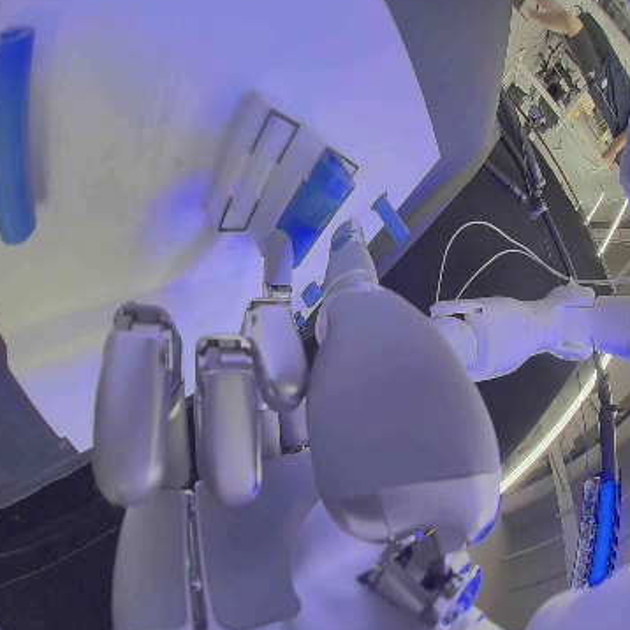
For this image, is the camera closer to the surface at (196, 192) or not, when compared with the block @ (317, 201)? Yes or no? Yes
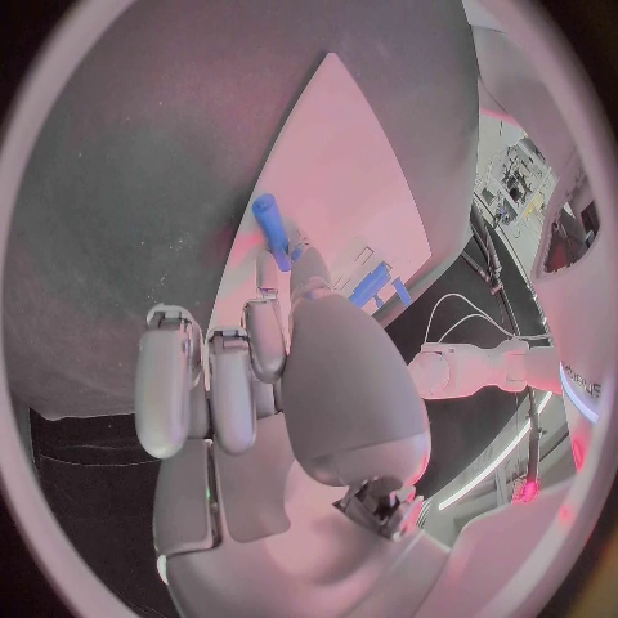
For this image, is the camera closer to the peg @ (271, 231) or not, when compared with the surface at (359, 207)? Yes or no? Yes
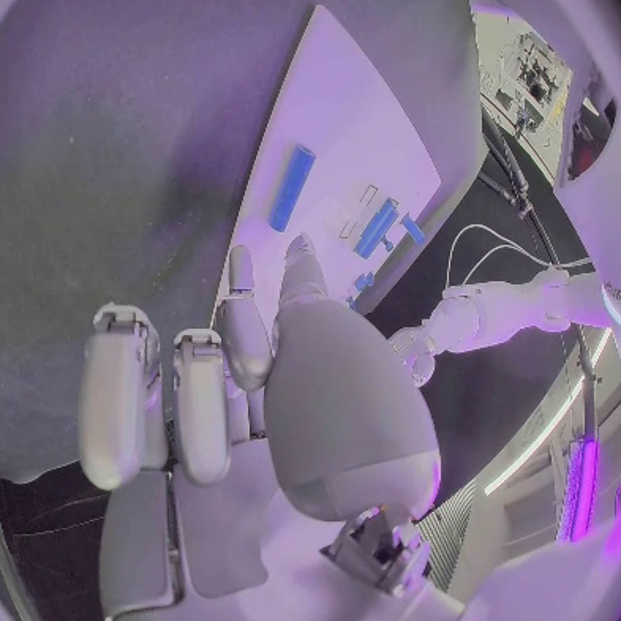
For this image, is the camera closer to the bar @ (291, 187) or not, when compared with the surface at (373, 256)? Yes or no? Yes
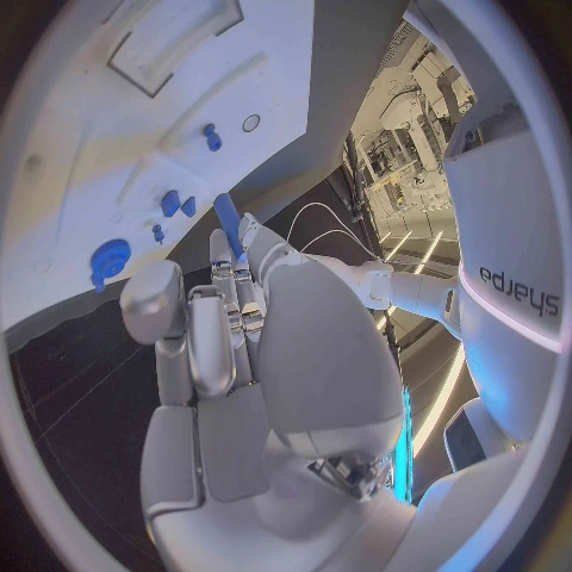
For this image, is the camera closer to the surface at (299, 142) or not, when compared with the blue peg @ (228, 222)? Yes or no? No
